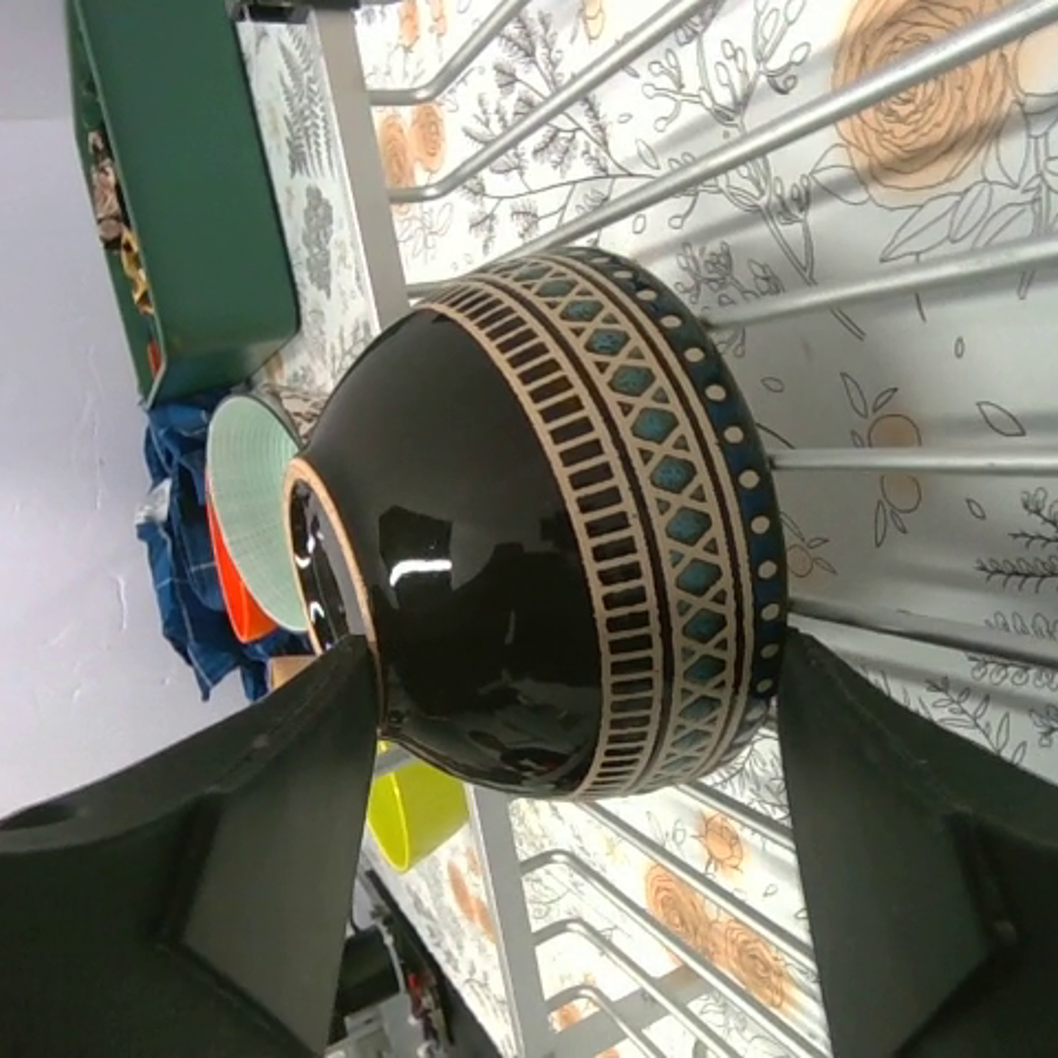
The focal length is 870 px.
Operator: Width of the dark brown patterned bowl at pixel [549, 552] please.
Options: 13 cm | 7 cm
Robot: 7 cm
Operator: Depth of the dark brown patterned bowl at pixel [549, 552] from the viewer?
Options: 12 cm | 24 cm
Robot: 12 cm
